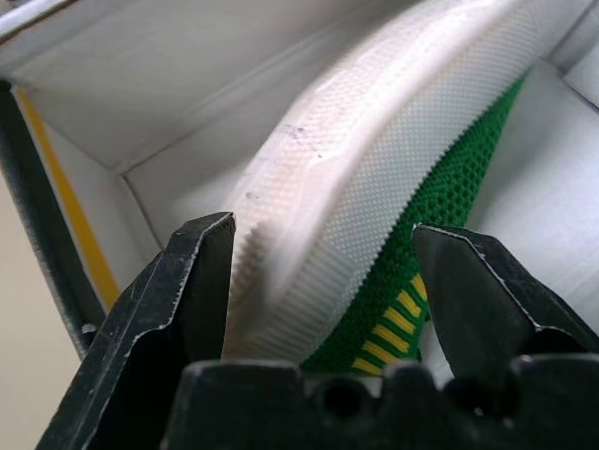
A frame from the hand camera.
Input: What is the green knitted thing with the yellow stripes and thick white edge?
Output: A shoe.
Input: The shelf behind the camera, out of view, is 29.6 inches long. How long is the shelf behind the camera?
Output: The shelf is 29.6 inches long.
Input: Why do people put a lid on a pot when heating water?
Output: A lid keeps heat in, so the water boils sooner.
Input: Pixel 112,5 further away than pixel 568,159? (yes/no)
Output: no
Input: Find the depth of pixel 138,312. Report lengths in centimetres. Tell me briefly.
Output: About 6.1 cm from the camera.
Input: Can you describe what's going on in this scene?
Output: A black two-jawed gripper is reaching into a pale-lined box. Inside lies a shoe with a thick white sole and a green knit upper marked with yellow stripes. One edge of the box is dark with a yellow strip beside it.
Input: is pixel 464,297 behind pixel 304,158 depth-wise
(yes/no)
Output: no
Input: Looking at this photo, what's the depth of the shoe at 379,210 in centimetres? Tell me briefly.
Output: 10.3 cm.
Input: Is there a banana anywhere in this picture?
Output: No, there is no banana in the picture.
